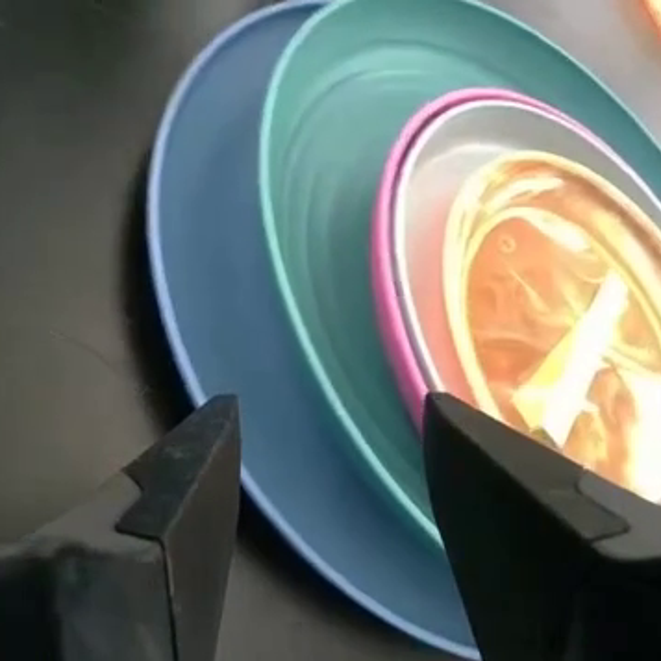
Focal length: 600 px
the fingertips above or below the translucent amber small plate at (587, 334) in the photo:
below
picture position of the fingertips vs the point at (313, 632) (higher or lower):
higher
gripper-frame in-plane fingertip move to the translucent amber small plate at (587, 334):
10.8 cm right, 2.4 cm down
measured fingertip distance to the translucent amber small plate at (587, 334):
15.7 cm
